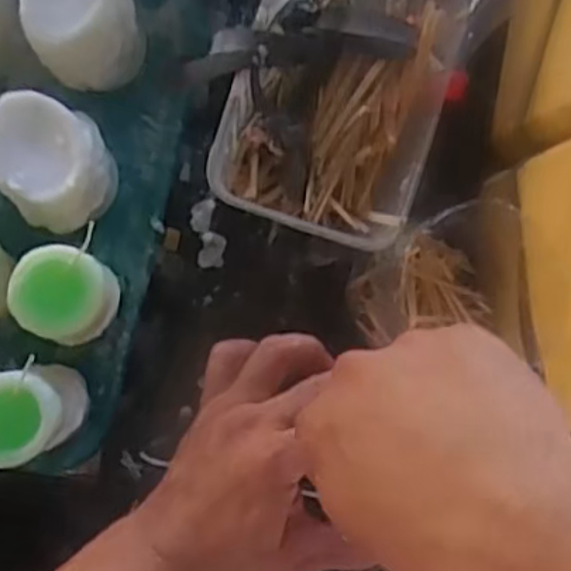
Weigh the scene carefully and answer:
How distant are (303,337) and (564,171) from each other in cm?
17.0

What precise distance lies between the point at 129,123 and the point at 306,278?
166mm

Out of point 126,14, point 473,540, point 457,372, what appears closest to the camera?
point 473,540

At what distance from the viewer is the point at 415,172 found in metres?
0.474

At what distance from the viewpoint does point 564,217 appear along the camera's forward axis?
44.7 cm

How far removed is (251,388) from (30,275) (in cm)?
13.4

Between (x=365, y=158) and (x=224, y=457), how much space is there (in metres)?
0.192

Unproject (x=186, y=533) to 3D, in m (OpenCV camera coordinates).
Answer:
(-0.050, 0.126, 0.416)

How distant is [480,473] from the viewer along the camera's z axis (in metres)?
0.254

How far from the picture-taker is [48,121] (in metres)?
0.452

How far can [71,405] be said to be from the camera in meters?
0.478

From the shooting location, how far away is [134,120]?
1.853 ft

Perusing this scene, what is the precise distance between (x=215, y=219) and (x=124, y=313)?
89 mm

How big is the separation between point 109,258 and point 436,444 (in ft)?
1.125

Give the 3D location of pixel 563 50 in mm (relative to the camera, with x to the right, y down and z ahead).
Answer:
(159, -135, 472)

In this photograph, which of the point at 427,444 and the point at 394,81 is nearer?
the point at 427,444

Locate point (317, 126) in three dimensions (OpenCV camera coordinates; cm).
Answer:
(1.9, -9.3, 47.6)

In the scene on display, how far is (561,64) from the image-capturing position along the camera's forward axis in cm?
47.3

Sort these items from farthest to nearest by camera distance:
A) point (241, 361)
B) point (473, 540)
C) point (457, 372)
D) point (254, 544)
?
point (241, 361) → point (254, 544) → point (457, 372) → point (473, 540)

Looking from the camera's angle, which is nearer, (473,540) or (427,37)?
(473,540)

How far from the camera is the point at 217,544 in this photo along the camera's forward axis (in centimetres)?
41.1

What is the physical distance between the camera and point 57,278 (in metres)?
0.441

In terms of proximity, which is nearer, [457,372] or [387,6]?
[457,372]
